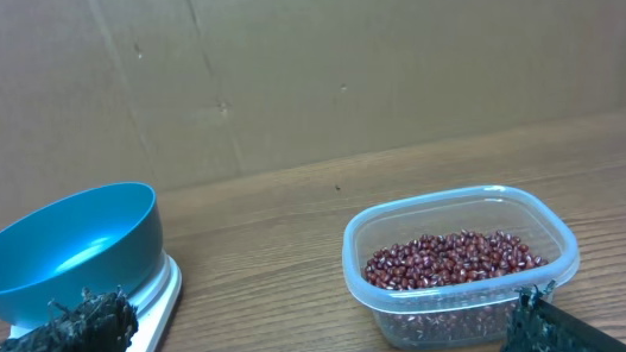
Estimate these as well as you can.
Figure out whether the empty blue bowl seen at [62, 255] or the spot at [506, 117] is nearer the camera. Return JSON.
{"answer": "empty blue bowl seen at [62, 255]"}

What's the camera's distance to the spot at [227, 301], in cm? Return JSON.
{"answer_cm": 38.2}

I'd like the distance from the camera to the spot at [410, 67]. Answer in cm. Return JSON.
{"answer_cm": 56.8}

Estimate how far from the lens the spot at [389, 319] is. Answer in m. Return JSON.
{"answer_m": 0.262}

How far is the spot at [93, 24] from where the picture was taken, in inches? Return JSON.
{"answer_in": 22.1}

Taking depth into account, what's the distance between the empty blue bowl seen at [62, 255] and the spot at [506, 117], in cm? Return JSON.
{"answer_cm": 62.4}

